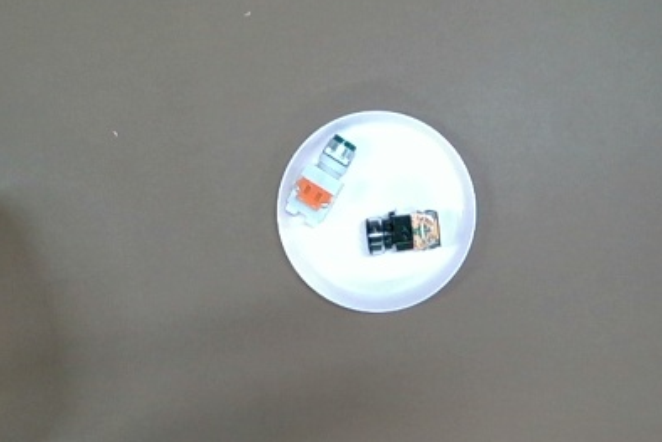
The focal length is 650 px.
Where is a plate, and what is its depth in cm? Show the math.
Position in the image: (407, 168)
Endpoints: (305, 141), (445, 281)
Span in the image = √((445 − 305)² + (281 − 141)²) = 198 px
Actual span ≈ 18.3 cm
Depth = focal length × actual span ÷ span in the image = 650 × 18.3 ÷ 198 = 60.1 cm
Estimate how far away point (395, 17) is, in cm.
59.0
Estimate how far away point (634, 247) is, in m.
0.617
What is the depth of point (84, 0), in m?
0.594
